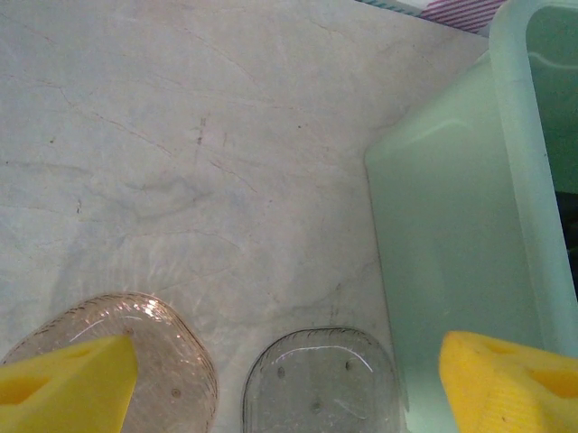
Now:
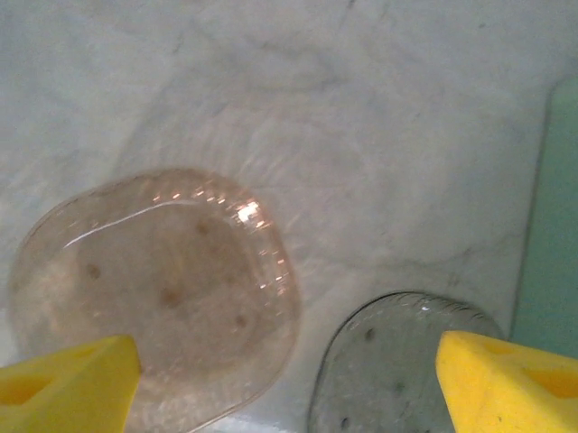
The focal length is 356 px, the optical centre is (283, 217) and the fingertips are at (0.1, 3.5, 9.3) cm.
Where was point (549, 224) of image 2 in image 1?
[392, 246]
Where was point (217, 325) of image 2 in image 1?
[157, 401]
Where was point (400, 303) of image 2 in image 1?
[295, 340]
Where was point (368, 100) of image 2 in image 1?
[230, 202]
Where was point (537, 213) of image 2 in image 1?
[381, 242]
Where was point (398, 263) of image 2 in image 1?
[287, 311]
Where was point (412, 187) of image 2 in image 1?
[281, 252]
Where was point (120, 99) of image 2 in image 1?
[43, 257]
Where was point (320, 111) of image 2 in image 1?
[196, 220]
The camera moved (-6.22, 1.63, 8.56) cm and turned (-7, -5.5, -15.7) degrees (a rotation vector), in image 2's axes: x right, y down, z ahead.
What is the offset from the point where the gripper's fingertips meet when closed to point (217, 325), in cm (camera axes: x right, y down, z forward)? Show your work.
In image 1: (157, 401)
Lens distortion: small
With the camera's turn undone = (157, 401) rotated by (7, 5.5, 15.7) degrees = (163, 312)
Parallax in x = 163 - 217 = -54 px
Pixels from centre = 163 - 283 = -120 px
Depth = (focal length * move right - pixels from centre * move ahead) / parallax = (356 * (-6.22) - (-120) * 8.56) / (-54) = (-2214.32 - (-1027.2)) / (-54) = -1187.12 / (-54) = 22.0 cm
Right of the camera = (x - centre x) * depth / focal length = (217 - 283) * 22.0 / 356 = -4.1 cm
Down from the camera = (y - centre y) * depth / focal length = (325 - 217) * 22.0 / 356 = 6.7 cm
Offset = (right, down, depth) - fingertips = (-4.1, 6.7, 22.0) - (0.1, 3.5, 9.3) = (-4.2, 3.2, 12.7) cm
Between the fingers? no
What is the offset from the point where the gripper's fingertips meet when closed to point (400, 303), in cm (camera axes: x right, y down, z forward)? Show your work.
In image 1: (295, 340)
Lens distortion: small
With the camera's turn undone = (295, 340) rotated by (7, 5.5, 15.7) degrees = (301, 297)
Parallax in x = 301 - 400 = -99 px
Pixels from centre = 301 - 283 = 18 px
Depth = (focal length * move right - pixels from centre * move ahead) / parallax = (356 * (-6.22) - 18 * 8.56) / (-99) = (-2214.32 - 154.08) / (-99) = -2368.4 / (-99) = 23.9 cm
Right of the camera = (x - centre x) * depth / focal length = (400 - 283) * 23.9 / 356 = 7.9 cm
Down from the camera = (y - centre y) * depth / focal length = (303 - 217) * 23.9 / 356 = 5.8 cm
Offset = (right, down, depth) - fingertips = (7.9, 5.8, 23.9) - (0.1, 3.5, 9.3) = (7.8, 2.3, 14.6) cm
Between the fingers? no
